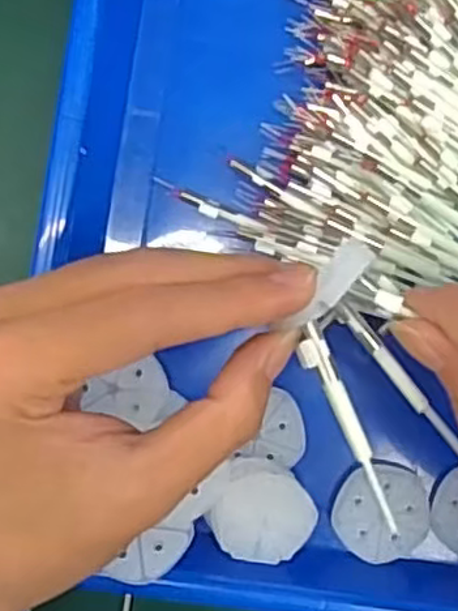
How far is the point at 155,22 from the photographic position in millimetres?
323

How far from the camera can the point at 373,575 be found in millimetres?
321

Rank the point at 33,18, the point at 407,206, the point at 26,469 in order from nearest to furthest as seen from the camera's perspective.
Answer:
the point at 26,469 → the point at 407,206 → the point at 33,18

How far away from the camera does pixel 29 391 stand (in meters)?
0.210

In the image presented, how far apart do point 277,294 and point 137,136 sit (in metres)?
0.134

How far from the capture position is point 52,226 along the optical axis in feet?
0.997

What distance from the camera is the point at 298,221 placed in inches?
12.28

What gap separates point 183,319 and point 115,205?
4.84 inches

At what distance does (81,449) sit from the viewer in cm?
22.3

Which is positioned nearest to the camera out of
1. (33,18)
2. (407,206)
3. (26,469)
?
(26,469)

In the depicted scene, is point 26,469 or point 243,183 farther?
point 243,183

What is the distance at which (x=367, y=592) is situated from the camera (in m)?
0.321

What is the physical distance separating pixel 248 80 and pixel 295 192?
5.0 cm

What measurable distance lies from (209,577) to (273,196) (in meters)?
0.147

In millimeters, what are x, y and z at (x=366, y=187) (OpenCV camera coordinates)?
(52, -45, 304)

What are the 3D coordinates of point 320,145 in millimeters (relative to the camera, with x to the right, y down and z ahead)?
(35, -61, 307)

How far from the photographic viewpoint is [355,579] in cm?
32.2

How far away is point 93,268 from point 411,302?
0.295 ft

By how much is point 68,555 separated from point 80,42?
178mm

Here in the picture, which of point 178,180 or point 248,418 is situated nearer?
point 248,418

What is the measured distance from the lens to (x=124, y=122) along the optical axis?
323 mm

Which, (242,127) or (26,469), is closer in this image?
(26,469)

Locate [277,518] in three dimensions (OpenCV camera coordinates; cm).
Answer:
(1.9, 8.0, 30.8)
